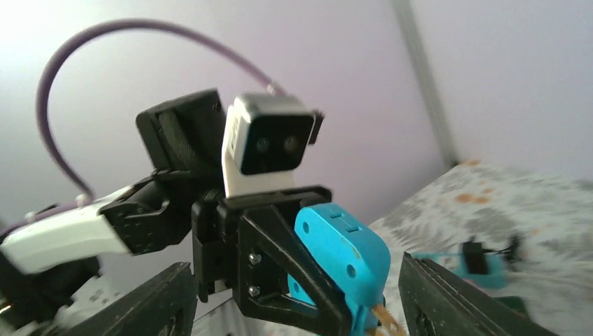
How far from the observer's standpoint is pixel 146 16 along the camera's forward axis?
1.924 feet

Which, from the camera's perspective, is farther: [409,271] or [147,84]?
[147,84]

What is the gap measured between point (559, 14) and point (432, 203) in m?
0.441

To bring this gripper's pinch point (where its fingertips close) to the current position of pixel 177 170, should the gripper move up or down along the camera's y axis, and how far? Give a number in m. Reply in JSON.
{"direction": "up", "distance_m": 0.034}

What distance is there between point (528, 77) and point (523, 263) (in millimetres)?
358

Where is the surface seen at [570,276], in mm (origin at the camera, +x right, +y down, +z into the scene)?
(418, 163, 457)

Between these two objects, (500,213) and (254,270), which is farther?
(500,213)

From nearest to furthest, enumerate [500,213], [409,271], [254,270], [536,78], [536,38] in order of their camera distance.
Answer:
[409,271] < [254,270] < [536,38] < [536,78] < [500,213]

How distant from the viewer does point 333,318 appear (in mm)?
129

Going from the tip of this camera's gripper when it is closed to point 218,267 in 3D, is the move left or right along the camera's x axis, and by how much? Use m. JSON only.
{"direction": "left", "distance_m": 0.050}

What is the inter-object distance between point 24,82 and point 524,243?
95.8cm

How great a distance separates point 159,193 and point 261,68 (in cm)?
48.4

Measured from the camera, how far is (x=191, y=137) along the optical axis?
227 mm

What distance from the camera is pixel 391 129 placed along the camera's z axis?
32.57 inches

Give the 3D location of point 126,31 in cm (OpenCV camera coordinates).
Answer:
(-33.4, -27.2, 58.1)

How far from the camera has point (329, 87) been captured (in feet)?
2.437

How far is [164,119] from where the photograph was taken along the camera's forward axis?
0.733ft

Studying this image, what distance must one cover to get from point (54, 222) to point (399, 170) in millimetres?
781

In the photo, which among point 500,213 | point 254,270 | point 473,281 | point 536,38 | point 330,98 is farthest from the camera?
point 330,98

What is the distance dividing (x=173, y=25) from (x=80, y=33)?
0.166 metres

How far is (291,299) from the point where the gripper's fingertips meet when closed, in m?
0.077

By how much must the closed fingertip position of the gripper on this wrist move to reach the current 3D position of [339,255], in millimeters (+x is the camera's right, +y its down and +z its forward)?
(16, 3, 36)

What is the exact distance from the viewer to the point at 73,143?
0.591 m

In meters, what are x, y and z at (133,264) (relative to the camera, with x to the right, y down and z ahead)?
(-0.374, 0.214, 0.678)

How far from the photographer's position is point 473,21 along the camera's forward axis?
620 mm

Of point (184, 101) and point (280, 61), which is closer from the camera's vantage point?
point (184, 101)

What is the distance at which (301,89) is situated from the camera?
28.34 inches
